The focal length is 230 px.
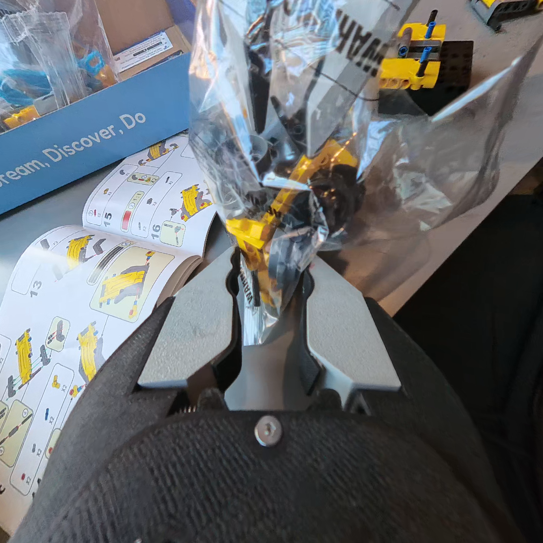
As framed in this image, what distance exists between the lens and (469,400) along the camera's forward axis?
19.9 cm

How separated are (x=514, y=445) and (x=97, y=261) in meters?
0.342

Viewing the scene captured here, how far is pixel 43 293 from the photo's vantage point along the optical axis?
160mm

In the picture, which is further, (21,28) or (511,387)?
(511,387)

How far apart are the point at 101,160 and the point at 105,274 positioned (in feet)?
0.461

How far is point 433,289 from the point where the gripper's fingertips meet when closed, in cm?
18.7

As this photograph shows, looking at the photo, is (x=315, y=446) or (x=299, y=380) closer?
(x=315, y=446)

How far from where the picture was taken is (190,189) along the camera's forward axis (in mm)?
194

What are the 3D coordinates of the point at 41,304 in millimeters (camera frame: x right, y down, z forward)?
(-160, 23, 158)

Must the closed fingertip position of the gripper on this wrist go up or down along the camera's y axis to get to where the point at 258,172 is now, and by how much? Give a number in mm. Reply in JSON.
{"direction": "up", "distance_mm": 23}

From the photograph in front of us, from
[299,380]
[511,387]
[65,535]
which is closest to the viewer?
[65,535]

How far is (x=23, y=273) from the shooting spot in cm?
16.8

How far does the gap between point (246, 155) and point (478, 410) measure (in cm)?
26.8

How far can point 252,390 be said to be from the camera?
138 mm

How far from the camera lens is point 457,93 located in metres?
0.174

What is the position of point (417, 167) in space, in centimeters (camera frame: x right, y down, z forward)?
(4.4, -3.2, 6.9)

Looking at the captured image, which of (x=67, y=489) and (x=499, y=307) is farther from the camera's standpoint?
(x=499, y=307)

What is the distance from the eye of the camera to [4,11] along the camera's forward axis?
0.437ft

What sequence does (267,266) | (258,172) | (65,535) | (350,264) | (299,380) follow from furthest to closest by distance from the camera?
1. (350,264)
2. (299,380)
3. (267,266)
4. (258,172)
5. (65,535)

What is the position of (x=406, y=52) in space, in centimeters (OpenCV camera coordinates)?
(10.4, -16.8, 17.5)

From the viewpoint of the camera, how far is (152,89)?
19.5 centimetres

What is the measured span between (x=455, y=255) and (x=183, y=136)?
0.301 metres

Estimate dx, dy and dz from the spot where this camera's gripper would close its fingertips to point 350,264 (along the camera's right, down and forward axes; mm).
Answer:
(55, 10, 5)

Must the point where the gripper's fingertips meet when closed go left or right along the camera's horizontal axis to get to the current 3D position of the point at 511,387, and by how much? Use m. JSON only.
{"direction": "right", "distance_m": 0.199}

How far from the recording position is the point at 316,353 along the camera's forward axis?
0.071 metres

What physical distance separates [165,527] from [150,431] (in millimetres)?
16

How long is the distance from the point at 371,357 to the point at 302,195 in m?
0.060
